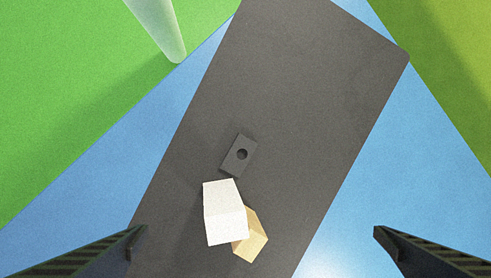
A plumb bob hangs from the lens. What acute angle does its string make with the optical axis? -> 12 degrees.
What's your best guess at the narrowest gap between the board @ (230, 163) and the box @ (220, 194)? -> 6 mm.
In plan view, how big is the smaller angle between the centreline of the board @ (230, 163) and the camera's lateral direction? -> 60 degrees.
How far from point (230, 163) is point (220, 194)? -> 69 mm.
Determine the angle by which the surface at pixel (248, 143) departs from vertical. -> 89 degrees.
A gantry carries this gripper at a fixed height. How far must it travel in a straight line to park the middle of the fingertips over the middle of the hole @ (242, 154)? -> 44 mm.
